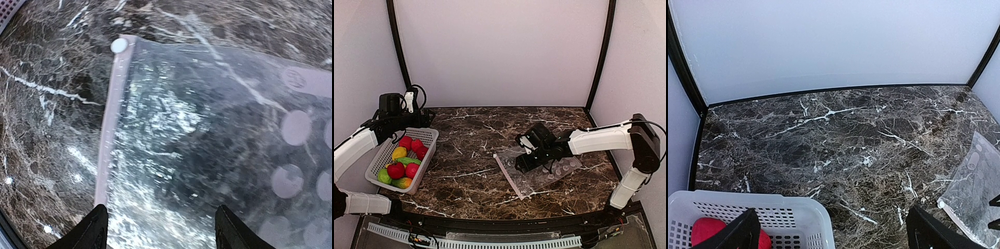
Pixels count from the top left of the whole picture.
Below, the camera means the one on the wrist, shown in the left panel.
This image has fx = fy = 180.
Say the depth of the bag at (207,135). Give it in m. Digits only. 0.145
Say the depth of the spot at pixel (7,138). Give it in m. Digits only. 0.192
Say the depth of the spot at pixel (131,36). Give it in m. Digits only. 0.167
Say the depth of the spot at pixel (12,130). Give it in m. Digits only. 0.190
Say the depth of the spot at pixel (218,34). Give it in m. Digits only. 0.151
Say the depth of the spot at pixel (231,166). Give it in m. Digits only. 0.138
